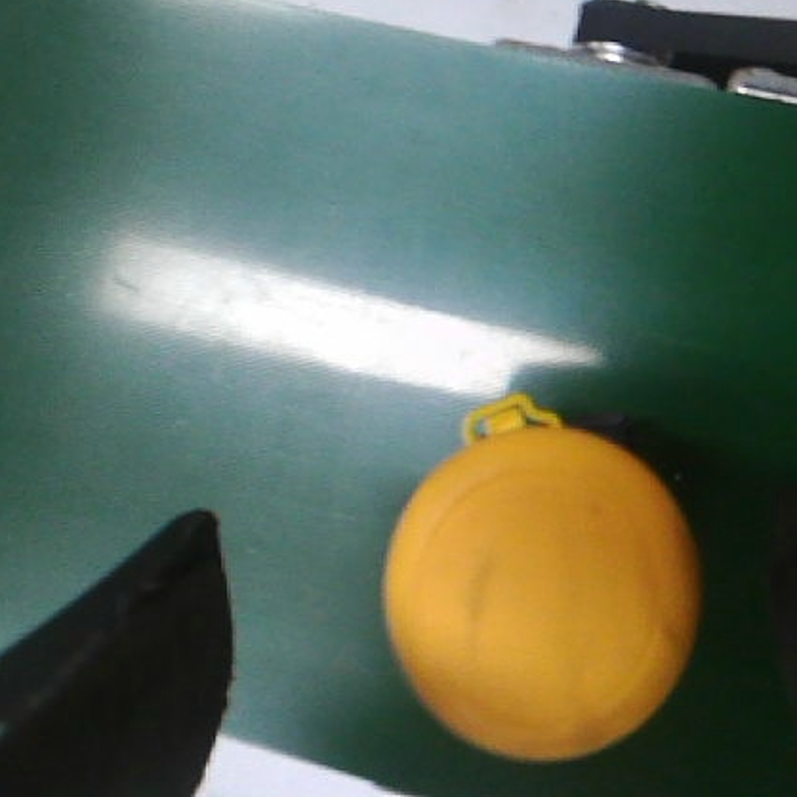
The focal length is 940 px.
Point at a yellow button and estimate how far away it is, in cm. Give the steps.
Pixel: (542, 593)
Opposite edges: (464, 741), (621, 444)
Span in the image = √((621 - 464)² + (741 - 444)²) = 336 px
True span ≈ 4.8 cm
Distance = focal length × true span / span in the image = 940 × 4.8 / 336 = 13.4 cm
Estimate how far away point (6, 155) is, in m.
0.210
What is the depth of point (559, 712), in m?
0.128
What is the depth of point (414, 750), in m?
0.186
